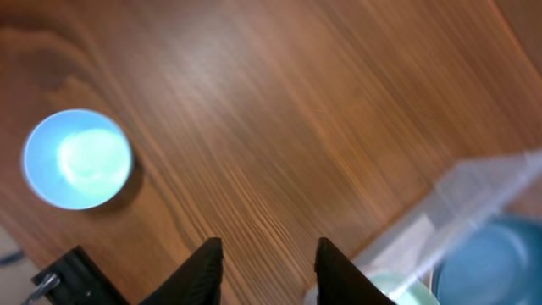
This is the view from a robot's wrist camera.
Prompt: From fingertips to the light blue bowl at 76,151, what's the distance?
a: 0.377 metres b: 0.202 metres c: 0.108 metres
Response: a: 0.377 metres

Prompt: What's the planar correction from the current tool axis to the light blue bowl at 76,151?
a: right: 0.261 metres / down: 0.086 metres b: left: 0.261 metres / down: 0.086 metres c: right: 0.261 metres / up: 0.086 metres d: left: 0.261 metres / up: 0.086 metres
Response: b: left: 0.261 metres / down: 0.086 metres

